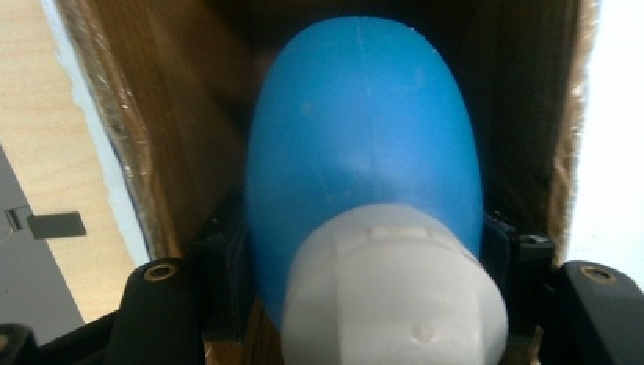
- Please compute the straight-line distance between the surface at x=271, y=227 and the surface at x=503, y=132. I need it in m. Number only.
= 0.062
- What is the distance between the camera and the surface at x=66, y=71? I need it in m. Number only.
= 0.236
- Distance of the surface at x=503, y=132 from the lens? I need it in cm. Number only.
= 8.6
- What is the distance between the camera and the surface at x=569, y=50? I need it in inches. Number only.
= 2.6
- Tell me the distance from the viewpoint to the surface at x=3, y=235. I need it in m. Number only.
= 0.753
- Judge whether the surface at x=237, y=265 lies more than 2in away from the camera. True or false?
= true
